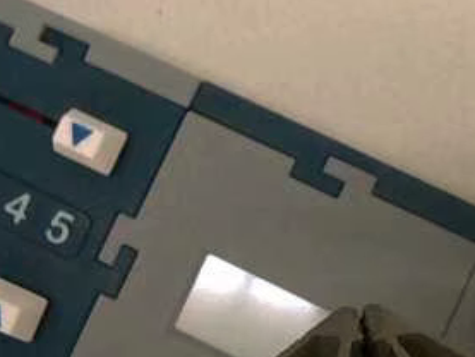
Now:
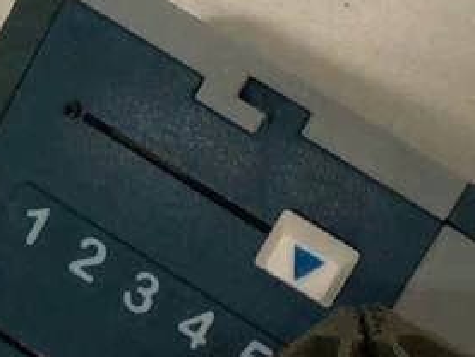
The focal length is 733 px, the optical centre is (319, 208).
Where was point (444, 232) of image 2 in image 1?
[189, 115]
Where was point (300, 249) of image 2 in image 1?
[76, 125]
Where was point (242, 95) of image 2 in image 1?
[41, 38]
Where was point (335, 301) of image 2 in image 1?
[114, 169]
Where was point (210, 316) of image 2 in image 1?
[27, 197]
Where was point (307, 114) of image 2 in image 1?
[86, 46]
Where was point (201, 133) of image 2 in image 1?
[13, 67]
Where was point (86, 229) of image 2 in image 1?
out of view
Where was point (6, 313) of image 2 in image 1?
out of view
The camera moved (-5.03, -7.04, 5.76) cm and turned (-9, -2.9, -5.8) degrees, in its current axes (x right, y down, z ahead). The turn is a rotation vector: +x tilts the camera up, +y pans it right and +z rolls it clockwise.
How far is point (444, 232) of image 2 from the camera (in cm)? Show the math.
Same point in image 1: (189, 115)
Lens distortion: small
Corrected for the turn = (189, 115) rotated by (9, 2.9, 5.8) degrees = (239, -15)
Disparity in y = -15 − 232 = -247 px
Pixels from centre = -15 − 208 = -223 px
Depth = (focal length × move down − pixels from centre × move ahead) ÷ disparity = (733 × (-7.04) − (-223) × 5.76) ÷ (-247) = (-5160.32 − (-1284.48)) ÷ (-247) = -3875.84 ÷ (-247) = 15.7 cm
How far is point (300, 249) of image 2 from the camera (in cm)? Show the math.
Same point in image 1: (76, 125)
Lens distortion: small
Corrected for the turn = (76, 125) rotated by (9, 2.9, 5.8) degrees = (125, -15)
Disparity in y = -15 − 249 = -264 px
Pixels from centre = -15 − 208 = -223 px
Depth = (focal length × move down − pixels from centre × move ahead) ÷ disparity = (733 × (-7.04) − (-223) × 5.76) ÷ (-264) = (-5160.32 − (-1284.48)) ÷ (-264) = -3875.84 ÷ (-264) = 14.7 cm
